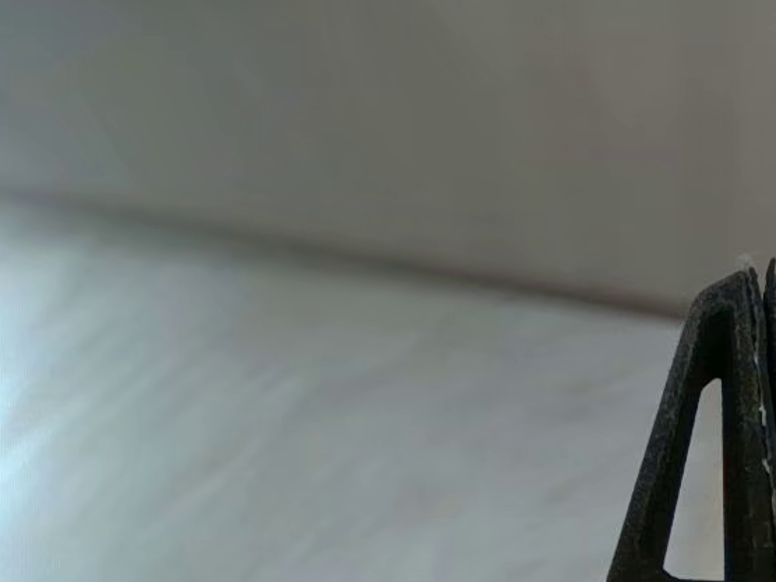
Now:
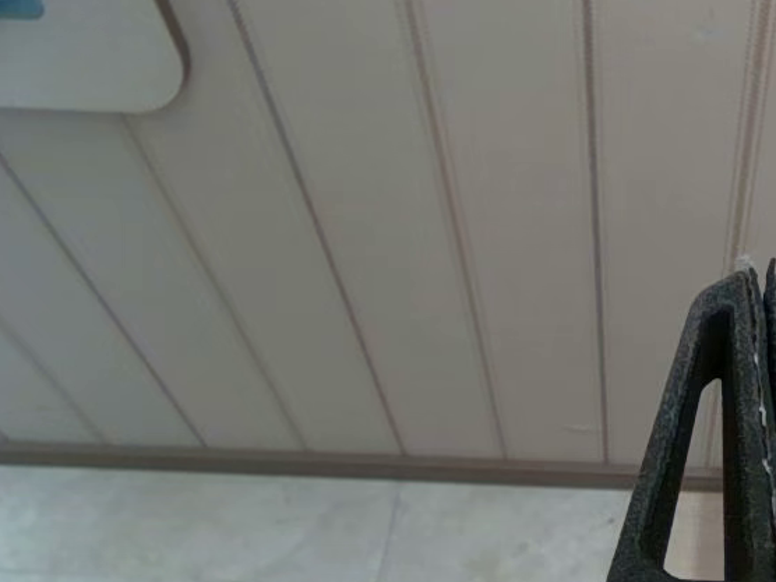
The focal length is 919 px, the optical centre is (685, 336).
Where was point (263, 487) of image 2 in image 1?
[374, 297]
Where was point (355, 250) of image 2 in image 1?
[458, 108]
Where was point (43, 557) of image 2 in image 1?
[185, 341]
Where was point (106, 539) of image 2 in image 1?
[237, 331]
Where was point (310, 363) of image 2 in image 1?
[416, 199]
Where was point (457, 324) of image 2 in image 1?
[557, 180]
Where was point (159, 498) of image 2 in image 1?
[282, 298]
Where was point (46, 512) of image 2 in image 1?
[185, 300]
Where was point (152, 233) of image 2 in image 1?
[263, 76]
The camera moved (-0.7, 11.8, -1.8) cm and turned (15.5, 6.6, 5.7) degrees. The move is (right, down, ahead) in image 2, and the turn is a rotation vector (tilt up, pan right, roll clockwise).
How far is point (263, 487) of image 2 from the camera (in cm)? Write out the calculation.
Match in image 1: (374, 297)
Lens distortion: small
With the camera's turn undone = (374, 297) rotated by (-15.5, -6.6, -5.7) degrees = (249, 593)
Shift in y = 593 - 487 = 106 px
Pixels from centre = 593 - 336 = 257 px
Depth = (focal length * move down - pixels from centre * move ahead) / shift = (919 * 11.8 - 257 * (-1.8)) / 106 = (10844.2 - (-462.6)) / 106 = 11306.8 / 106 = 106.7 cm
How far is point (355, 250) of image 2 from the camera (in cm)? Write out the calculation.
Match in image 1: (458, 108)
Lens distortion: small
With the camera's turn undone = (458, 108) rotated by (-15.5, -6.6, -5.7) degrees = (340, 386)
Shift in y = 386 - 250 = 136 px
Pixels from centre = 386 - 336 = 50 px
Depth = (focal length * move down - pixels from centre * move ahead) / shift = (919 * 11.8 - 50 * (-1.8)) / 136 = (10844.2 - (-90)) / 136 = 10934.2 / 136 = 80.4 cm
